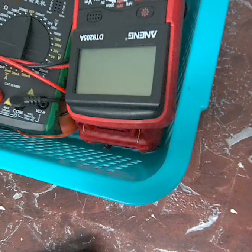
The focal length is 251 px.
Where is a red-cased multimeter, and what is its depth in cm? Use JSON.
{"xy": [118, 42], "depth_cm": 18.4}
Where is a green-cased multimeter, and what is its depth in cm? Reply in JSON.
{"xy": [22, 38], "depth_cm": 21.6}
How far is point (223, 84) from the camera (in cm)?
25.0
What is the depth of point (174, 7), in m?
0.173
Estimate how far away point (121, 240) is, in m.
0.259
